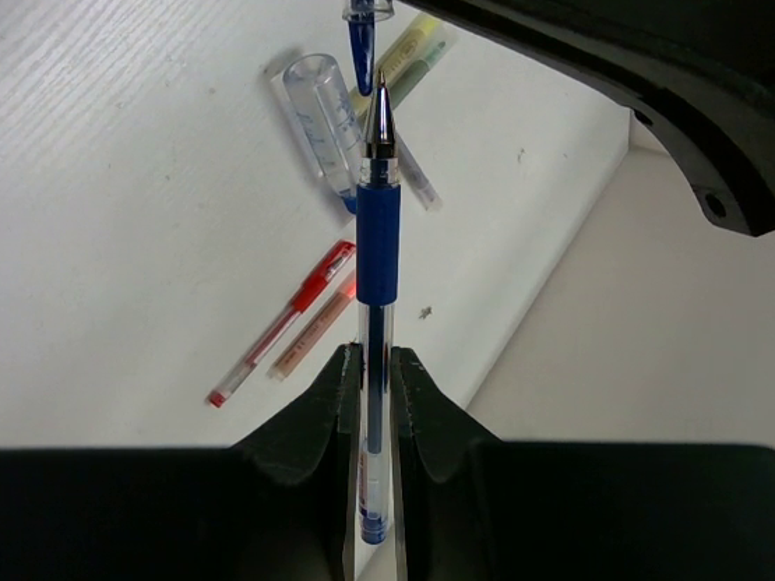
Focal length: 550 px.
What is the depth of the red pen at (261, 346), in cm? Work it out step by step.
Real size ≈ 14.5 cm
Edge pixels: (213, 404), (350, 243)
Size in pixels = √((350 − 213)² + (404 − 243)²) = 211 px
Depth = focal length × real size / size in pixels = 550 × 14.5 / 211 = 37.8 cm
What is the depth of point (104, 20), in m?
0.223
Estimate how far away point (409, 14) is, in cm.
36.6
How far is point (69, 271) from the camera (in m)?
0.252
